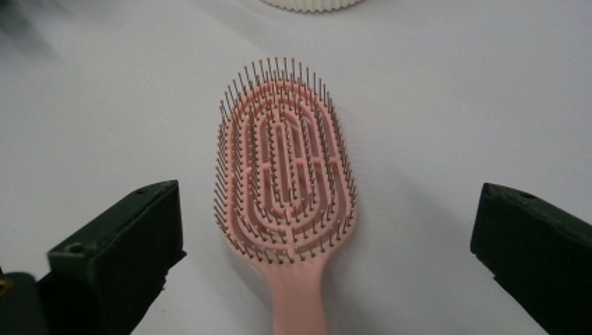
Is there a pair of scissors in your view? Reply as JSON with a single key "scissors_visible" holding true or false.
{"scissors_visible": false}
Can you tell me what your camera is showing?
A pink hairbrush lies bristles-up on a plain pale surface between my two dark gripper fingers, with the ribbed edge of a whitish object at the top of the view.
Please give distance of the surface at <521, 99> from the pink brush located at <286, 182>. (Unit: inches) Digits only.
6.2
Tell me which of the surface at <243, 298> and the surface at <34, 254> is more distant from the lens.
surface at <34, 254>
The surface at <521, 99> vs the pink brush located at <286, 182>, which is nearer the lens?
pink brush located at <286, 182>
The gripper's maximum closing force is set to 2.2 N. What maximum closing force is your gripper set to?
2.2 N
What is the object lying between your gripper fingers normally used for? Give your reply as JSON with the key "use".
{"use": "brushing and detangling hair"}
